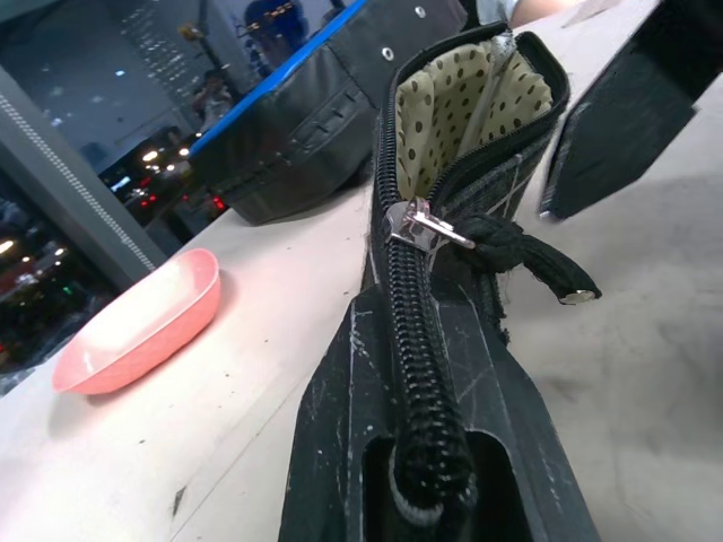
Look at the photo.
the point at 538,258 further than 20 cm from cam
no
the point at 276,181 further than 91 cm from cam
no
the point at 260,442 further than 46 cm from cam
no
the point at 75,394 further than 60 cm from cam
no
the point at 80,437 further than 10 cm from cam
yes
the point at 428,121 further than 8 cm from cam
yes
